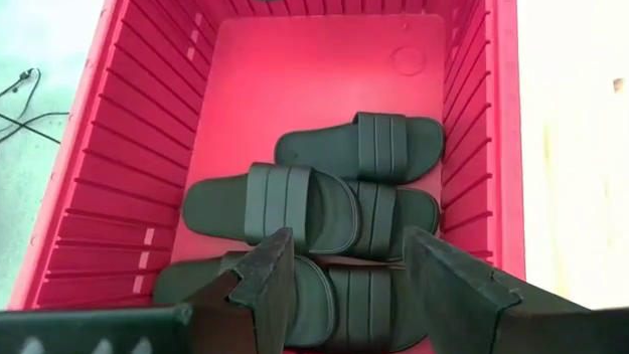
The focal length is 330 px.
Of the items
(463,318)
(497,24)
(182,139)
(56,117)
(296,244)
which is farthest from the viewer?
(56,117)

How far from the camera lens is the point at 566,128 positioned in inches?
17.69

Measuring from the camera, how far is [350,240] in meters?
0.368

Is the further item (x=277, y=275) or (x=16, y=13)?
(x=16, y=13)

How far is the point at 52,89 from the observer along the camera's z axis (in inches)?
67.84

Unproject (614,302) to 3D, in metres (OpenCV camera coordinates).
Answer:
(0.368, 0.154, 0.388)

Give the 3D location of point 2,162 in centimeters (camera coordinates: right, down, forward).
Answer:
(-157.3, -7.3, 165.3)

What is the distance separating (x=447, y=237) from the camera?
0.395 meters

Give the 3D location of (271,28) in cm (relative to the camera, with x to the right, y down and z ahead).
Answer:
(-7.5, -25.9, 57.0)

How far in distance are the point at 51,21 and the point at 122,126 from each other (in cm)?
209.8

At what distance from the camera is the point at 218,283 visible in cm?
6.8

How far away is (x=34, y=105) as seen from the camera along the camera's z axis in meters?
1.717

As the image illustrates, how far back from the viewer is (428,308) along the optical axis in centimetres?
8.6

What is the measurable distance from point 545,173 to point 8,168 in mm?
2201

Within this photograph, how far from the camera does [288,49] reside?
0.554 metres

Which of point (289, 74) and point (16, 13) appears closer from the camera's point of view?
point (289, 74)

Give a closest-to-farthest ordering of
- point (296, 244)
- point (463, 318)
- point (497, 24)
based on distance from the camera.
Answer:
point (463, 318) → point (497, 24) → point (296, 244)

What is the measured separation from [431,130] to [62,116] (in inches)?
75.11

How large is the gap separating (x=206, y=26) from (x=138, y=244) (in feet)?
1.195

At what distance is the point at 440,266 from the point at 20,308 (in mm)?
382

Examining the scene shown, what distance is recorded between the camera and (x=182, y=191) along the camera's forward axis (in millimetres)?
512

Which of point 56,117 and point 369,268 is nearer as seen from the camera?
point 369,268

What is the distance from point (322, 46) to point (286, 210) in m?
0.310
